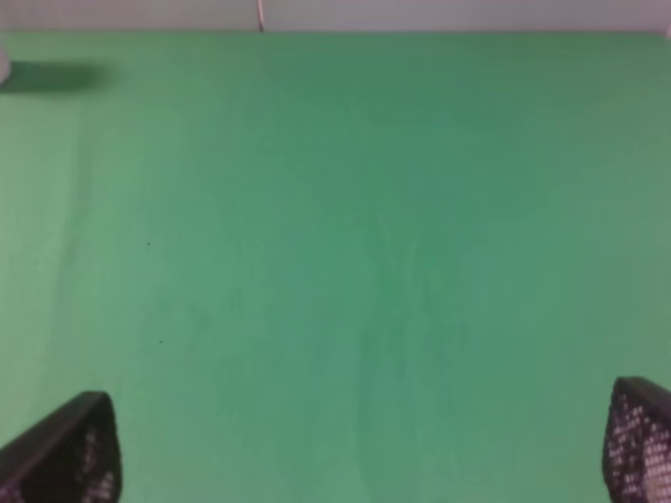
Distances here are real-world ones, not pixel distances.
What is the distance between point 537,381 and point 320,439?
0.141 metres

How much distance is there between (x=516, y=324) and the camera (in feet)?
1.412

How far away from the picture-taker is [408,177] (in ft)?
1.717

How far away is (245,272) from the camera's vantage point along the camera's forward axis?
455 mm

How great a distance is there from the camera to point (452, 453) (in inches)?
14.60

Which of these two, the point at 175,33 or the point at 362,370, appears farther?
the point at 175,33

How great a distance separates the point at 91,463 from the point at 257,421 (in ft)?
0.969

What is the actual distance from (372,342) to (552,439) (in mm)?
122

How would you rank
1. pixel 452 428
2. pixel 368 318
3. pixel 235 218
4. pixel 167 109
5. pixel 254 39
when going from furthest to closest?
pixel 254 39
pixel 167 109
pixel 235 218
pixel 368 318
pixel 452 428

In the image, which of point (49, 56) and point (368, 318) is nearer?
point (368, 318)

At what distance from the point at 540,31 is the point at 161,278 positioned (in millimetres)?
473

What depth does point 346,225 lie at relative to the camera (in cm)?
48.7

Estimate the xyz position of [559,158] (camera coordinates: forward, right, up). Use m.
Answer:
(0.543, 0.187, 0.079)

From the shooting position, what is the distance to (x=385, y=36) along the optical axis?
0.662 metres

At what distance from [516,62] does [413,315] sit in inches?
13.06

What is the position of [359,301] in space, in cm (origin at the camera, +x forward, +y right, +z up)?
(44.0, 1.5, -3.4)

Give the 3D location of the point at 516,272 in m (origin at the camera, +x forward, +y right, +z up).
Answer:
(0.460, 0.128, -0.015)

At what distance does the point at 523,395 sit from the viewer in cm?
39.6

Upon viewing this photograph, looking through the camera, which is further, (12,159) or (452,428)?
(12,159)

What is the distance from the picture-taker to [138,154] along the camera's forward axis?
0.536 meters

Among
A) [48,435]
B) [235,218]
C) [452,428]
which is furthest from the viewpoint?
[235,218]

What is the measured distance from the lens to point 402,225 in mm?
488

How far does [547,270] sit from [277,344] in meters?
0.201
